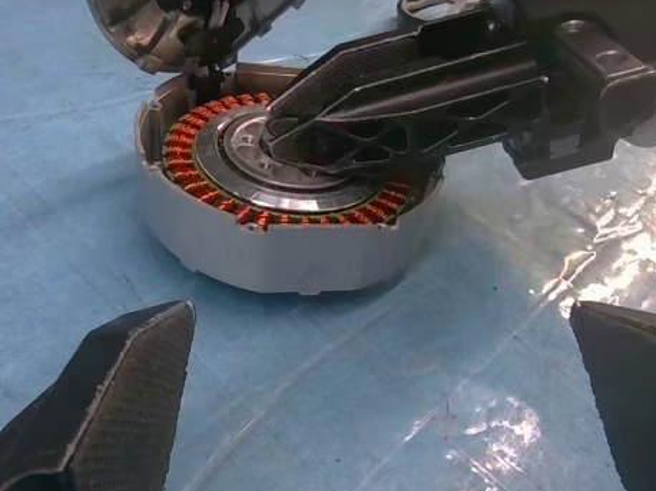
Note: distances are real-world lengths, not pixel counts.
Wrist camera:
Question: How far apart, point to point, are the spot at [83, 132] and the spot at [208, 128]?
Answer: 0.064 m

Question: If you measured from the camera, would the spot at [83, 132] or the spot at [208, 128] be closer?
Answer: The spot at [208, 128]

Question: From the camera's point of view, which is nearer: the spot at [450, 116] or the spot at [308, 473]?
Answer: The spot at [308, 473]

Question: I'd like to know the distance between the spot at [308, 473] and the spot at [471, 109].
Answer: 0.095 m

